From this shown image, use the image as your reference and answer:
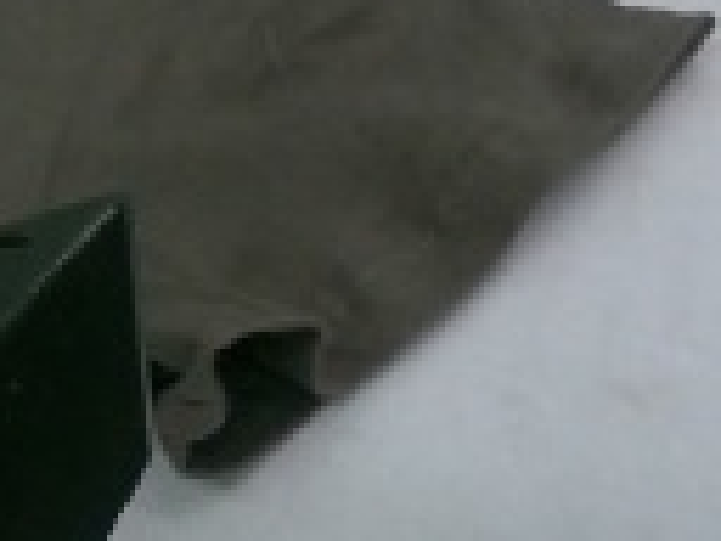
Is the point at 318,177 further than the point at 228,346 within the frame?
Yes

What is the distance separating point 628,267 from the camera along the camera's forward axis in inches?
7.43

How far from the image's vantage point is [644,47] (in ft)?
0.710

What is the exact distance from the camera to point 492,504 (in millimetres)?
169

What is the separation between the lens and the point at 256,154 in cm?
21.9

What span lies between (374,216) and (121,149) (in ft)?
0.170

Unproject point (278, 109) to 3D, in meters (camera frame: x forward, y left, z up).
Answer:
(0.225, 0.014, 0.029)

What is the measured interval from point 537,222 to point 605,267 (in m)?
0.014

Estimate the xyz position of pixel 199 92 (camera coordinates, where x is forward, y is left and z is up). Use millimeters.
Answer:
(232, 29, 33)

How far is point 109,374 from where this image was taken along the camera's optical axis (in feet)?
0.322

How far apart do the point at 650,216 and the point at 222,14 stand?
10.0cm

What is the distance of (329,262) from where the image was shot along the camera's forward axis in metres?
0.201

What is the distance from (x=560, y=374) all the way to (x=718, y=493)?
2.9cm

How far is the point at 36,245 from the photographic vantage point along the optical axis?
0.308ft

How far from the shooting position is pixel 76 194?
0.726 ft

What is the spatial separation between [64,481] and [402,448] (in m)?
0.092

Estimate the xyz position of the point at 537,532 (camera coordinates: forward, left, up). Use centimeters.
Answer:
(16.5, -2.4, -3.5)

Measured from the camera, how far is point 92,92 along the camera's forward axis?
9.36 inches

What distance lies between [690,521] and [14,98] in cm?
15.1
